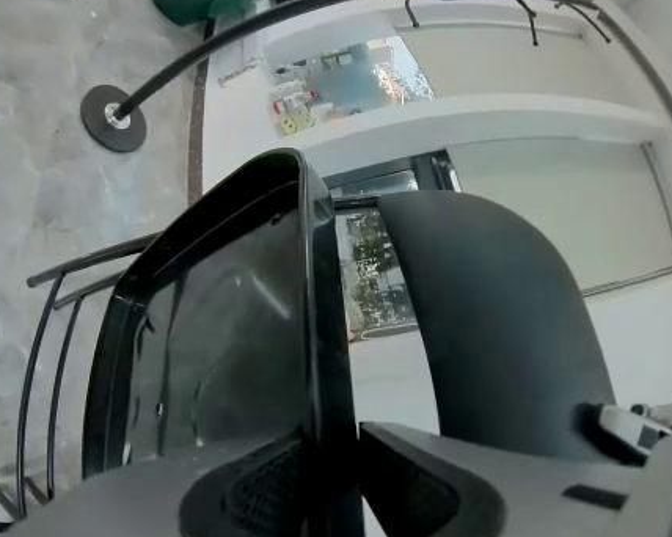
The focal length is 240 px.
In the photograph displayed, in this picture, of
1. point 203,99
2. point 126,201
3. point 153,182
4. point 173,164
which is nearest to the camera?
point 126,201

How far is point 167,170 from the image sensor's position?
2.983 ft

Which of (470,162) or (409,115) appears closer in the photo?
(409,115)

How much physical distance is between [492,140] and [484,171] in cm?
18.6

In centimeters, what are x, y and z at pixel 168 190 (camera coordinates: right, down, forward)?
(-72.0, -35.9, 90.6)

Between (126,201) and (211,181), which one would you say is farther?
(211,181)

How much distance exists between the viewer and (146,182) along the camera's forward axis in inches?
31.03

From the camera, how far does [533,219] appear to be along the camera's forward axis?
85.9 cm

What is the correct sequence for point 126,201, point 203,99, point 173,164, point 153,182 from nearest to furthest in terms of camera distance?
1. point 126,201
2. point 153,182
3. point 173,164
4. point 203,99

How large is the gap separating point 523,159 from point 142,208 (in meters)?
1.609

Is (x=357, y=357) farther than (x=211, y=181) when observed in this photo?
No

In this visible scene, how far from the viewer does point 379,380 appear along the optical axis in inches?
28.18

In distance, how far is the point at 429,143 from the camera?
0.971m

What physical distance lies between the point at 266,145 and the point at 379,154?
48.6 centimetres

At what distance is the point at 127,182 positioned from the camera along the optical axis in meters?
0.699

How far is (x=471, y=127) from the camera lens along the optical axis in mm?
873

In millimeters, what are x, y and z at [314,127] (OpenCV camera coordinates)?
(-83, -566, 902)

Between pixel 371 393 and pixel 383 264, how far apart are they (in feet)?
1.970

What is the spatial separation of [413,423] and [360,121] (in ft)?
3.652

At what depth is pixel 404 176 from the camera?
3.940ft

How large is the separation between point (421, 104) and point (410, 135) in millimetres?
132

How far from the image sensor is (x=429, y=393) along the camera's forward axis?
678 mm

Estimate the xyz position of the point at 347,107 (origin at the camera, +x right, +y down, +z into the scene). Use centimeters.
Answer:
(6.4, -89.3, 121.3)
